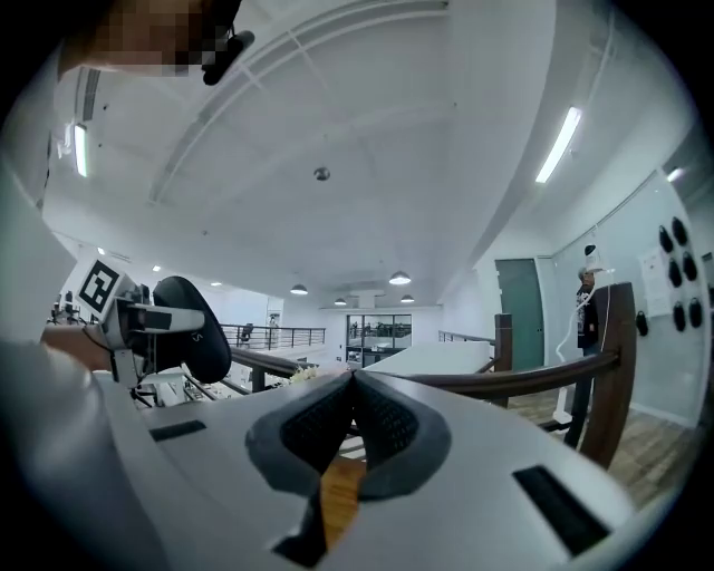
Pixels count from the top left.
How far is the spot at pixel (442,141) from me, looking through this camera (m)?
approx. 1.70 m

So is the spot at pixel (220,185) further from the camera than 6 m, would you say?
no

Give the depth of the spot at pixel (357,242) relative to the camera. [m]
approx. 4.29 m

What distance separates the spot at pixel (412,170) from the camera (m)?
approx. 2.25 m

